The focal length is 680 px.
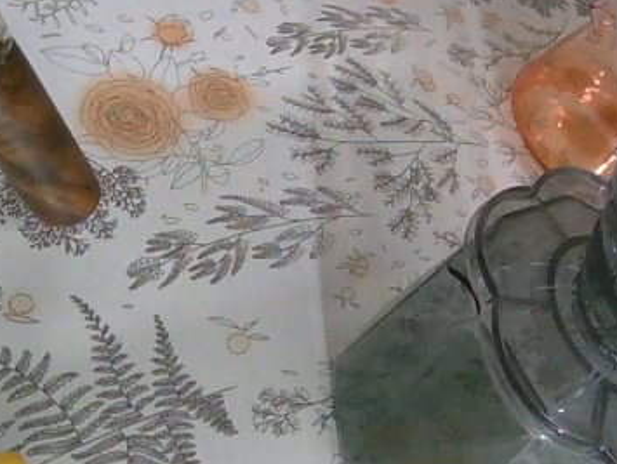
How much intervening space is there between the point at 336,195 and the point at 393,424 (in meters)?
0.119

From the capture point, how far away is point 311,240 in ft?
0.927

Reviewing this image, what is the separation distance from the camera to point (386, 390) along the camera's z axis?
0.211 m

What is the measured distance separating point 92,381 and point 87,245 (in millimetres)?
50

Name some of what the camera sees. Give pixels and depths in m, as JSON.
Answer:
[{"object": "wooden handle", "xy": [19, 136], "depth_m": 0.182}]

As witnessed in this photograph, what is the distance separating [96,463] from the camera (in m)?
0.211

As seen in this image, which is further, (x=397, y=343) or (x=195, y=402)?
(x=195, y=402)

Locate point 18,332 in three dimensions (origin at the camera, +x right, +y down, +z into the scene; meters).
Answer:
(-0.093, 0.032, 0.223)

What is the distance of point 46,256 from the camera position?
239 millimetres

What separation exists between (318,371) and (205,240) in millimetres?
66

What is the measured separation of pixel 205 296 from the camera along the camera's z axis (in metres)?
0.253

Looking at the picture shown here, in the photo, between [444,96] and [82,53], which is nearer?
[82,53]

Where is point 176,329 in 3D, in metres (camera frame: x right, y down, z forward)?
(-0.046, 0.034, 0.242)

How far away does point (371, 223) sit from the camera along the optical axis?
299 mm

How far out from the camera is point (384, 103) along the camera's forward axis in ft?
1.120

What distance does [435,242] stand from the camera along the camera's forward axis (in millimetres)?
308

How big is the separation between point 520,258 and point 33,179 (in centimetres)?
13.6

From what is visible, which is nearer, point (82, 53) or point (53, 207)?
point (53, 207)
